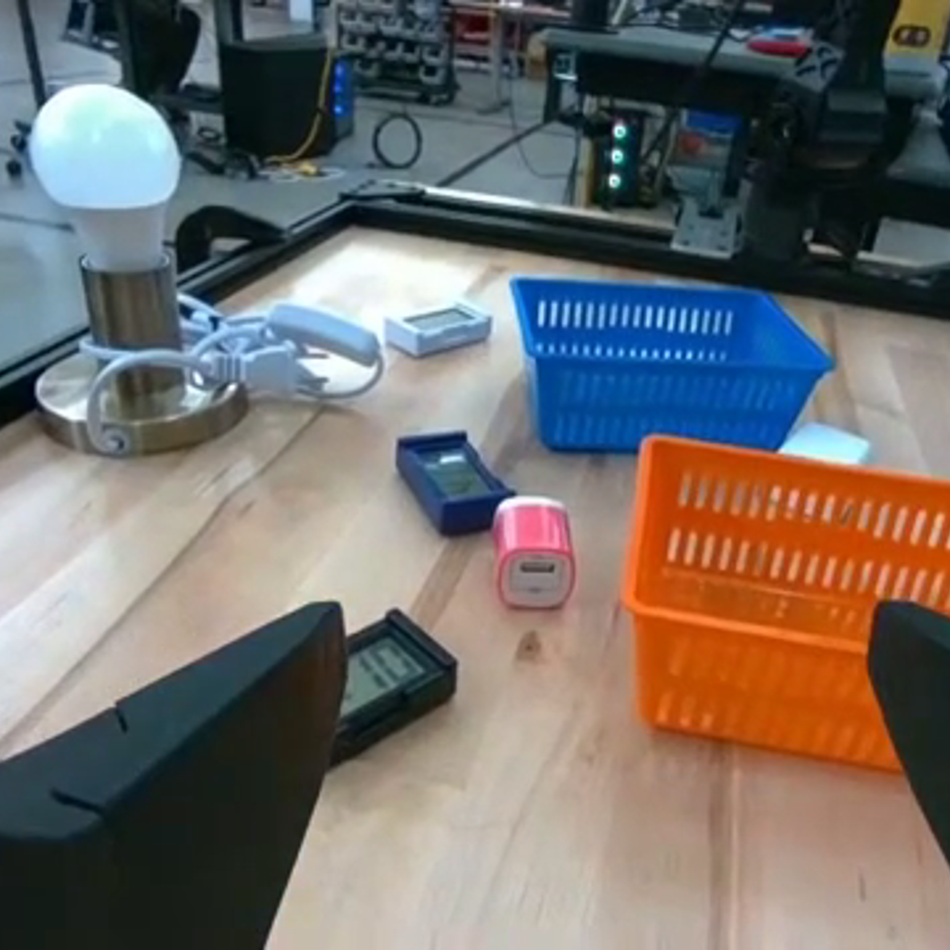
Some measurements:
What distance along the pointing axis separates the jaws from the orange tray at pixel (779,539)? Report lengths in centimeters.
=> Approximately 20.4 centimeters.
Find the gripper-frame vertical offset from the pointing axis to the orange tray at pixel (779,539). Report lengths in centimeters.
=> 7.6 centimeters down.
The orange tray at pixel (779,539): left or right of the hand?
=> Right.
